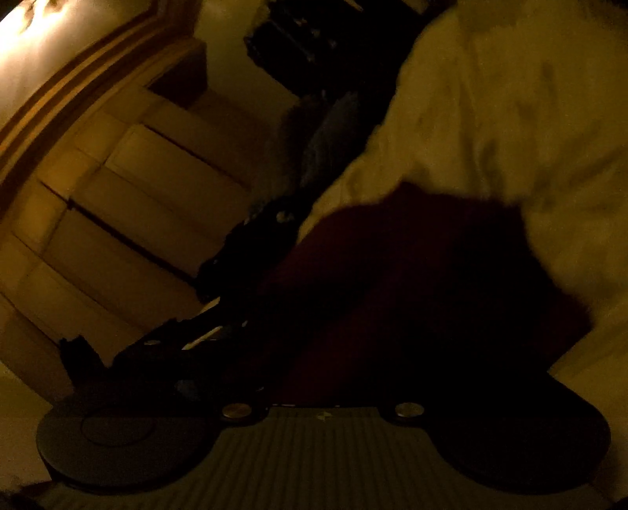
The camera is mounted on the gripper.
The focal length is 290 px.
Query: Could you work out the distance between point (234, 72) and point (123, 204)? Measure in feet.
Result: Roughly 5.4 ft in a straight line.
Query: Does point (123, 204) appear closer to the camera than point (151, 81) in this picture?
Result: yes
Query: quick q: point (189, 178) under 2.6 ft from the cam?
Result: no
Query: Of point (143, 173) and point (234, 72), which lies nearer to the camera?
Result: Going with point (143, 173).
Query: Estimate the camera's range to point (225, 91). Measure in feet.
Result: Roughly 8.3 ft.
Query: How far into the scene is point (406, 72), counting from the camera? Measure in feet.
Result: Looks like 1.9 ft.
